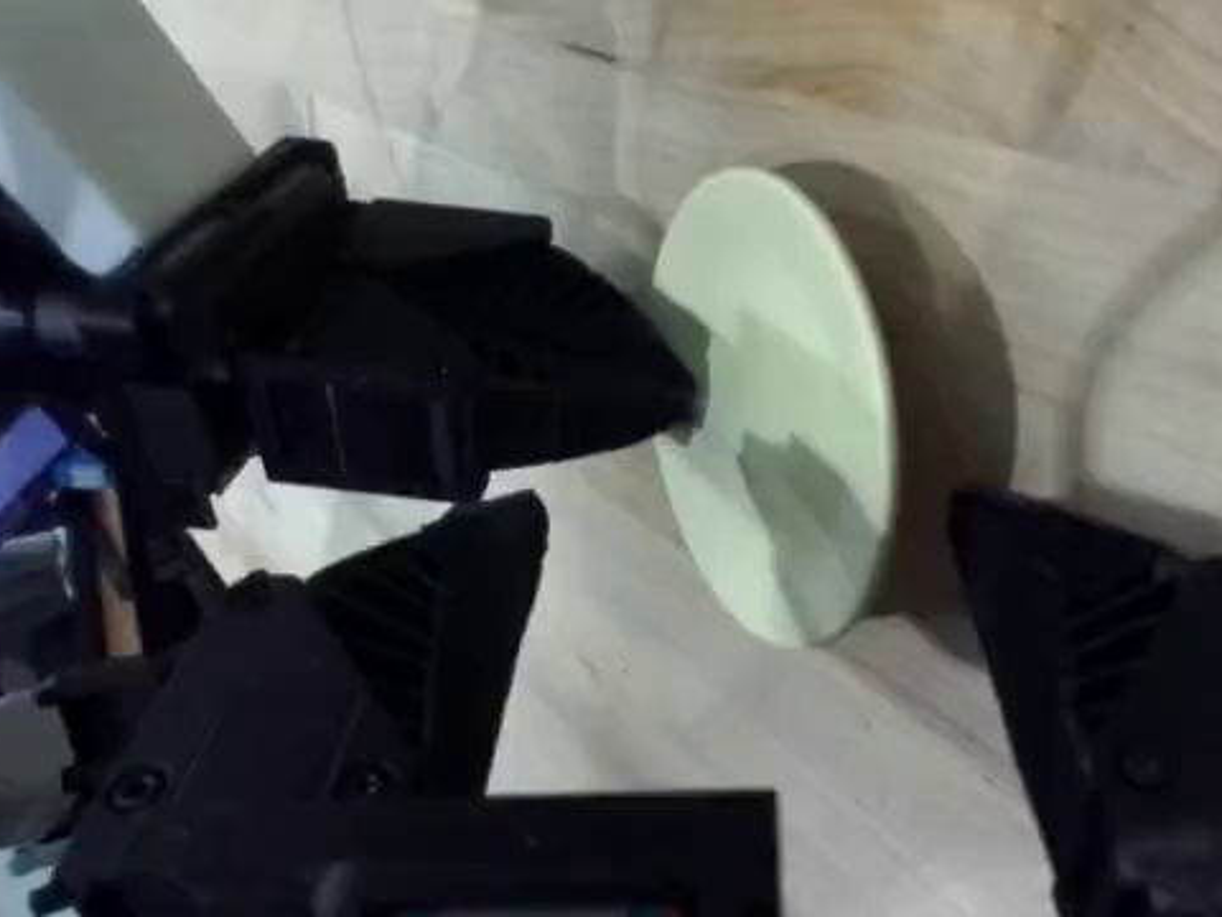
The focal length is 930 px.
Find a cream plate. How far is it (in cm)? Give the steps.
Position in the image: (780, 469)
Edges: (755, 170), (793, 642)
Apparent size = sqrt((793 - 755)^2 + (642 - 170)^2) = 474 px
True size: about 11.0 cm
Distance = focal length * true size / apparent size = 930 * 11.0 / 474 = 21.6 cm
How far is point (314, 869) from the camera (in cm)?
9.6
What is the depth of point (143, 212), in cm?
20.8
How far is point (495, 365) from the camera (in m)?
0.221
